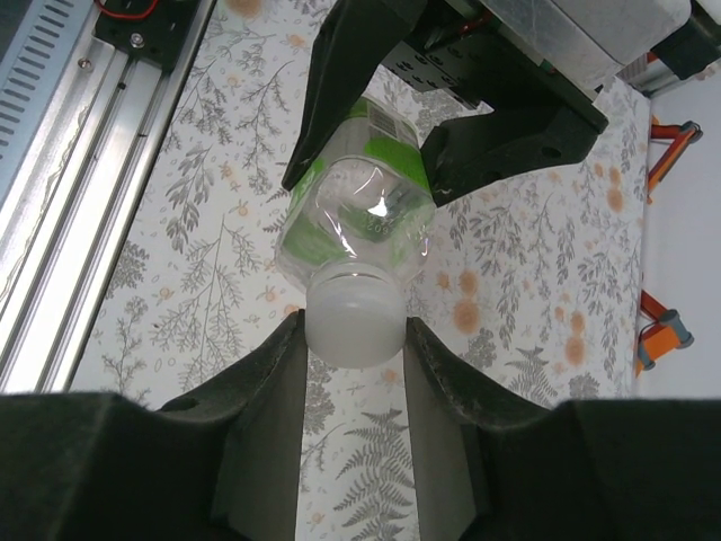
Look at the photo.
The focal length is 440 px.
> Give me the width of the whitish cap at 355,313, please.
It measures about 3.3 cm.
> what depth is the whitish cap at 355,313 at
I'd estimate 14.0 cm.
